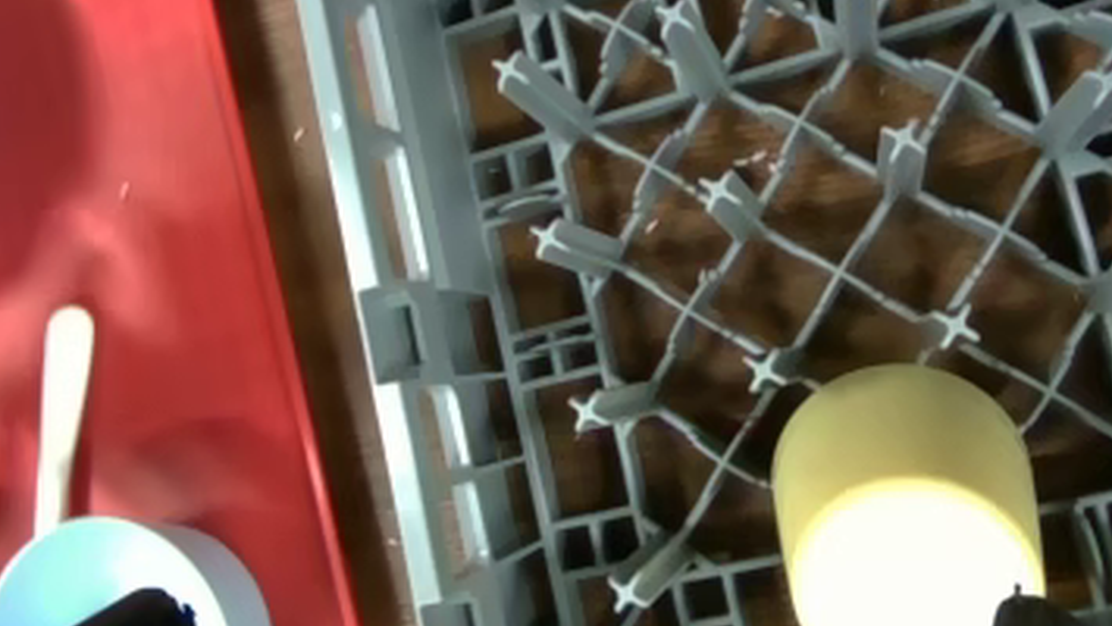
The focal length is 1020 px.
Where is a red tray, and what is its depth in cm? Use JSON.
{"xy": [111, 220], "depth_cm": 45.4}
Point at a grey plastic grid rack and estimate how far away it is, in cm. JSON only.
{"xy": [1003, 48], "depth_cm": 34.9}
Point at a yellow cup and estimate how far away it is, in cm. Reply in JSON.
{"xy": [903, 474], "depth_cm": 23.1}
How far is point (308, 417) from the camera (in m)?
0.409
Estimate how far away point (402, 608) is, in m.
0.405
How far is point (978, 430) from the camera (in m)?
0.253
